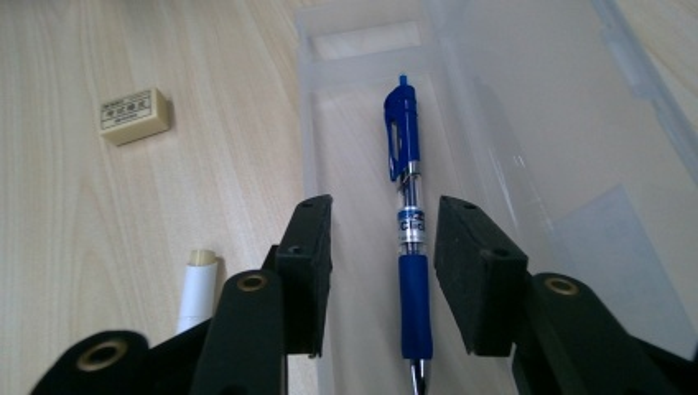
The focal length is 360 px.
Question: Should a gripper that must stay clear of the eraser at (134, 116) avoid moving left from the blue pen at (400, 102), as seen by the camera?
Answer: yes

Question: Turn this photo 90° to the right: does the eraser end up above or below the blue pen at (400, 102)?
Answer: above

